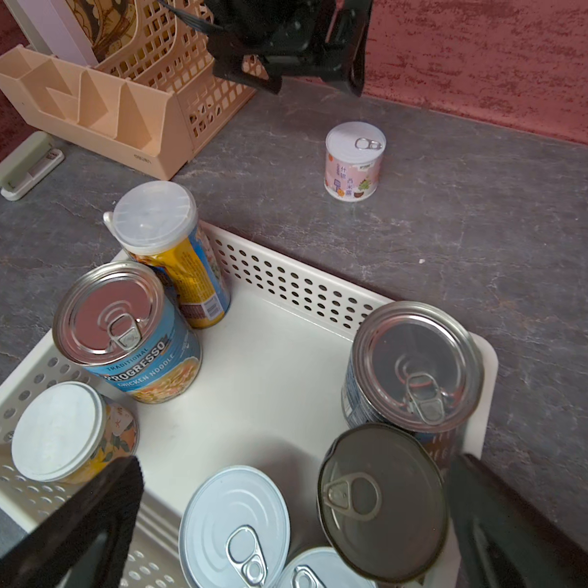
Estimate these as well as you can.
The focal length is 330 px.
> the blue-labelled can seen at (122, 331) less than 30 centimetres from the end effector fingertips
yes
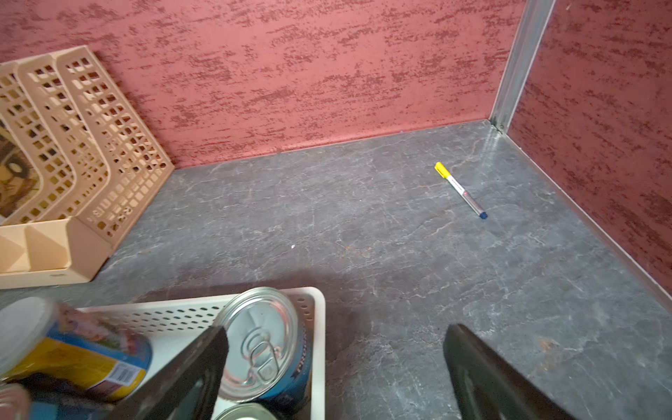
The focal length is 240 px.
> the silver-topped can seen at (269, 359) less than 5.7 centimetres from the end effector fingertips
no
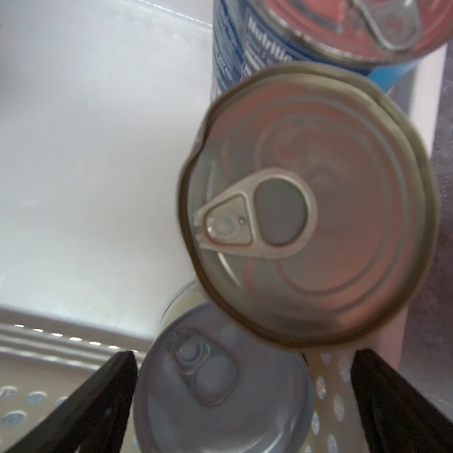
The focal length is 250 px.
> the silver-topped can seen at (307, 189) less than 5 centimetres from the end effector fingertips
no
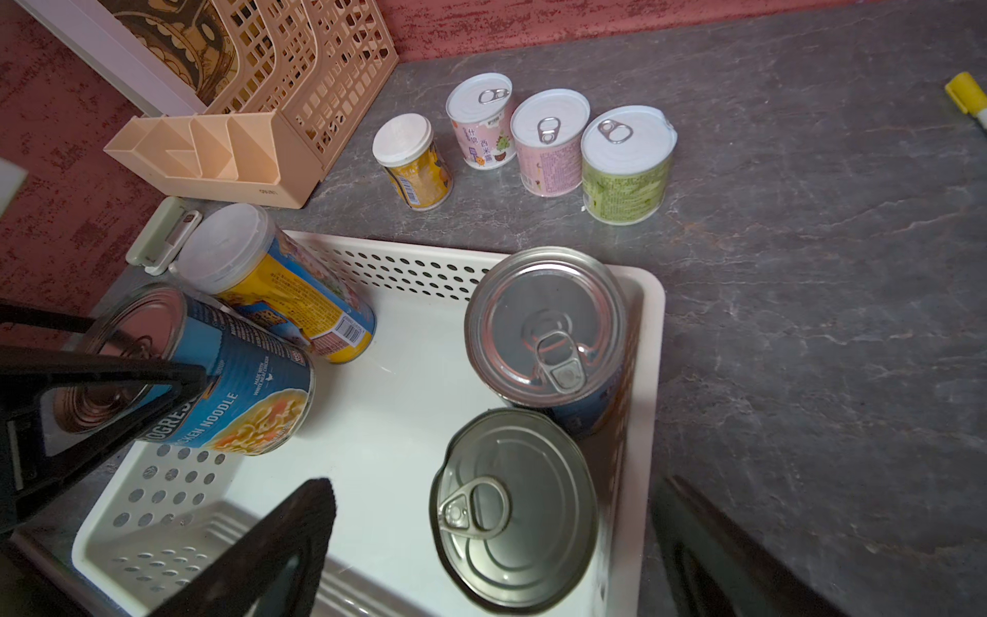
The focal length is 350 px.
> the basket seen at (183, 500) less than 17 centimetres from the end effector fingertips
no
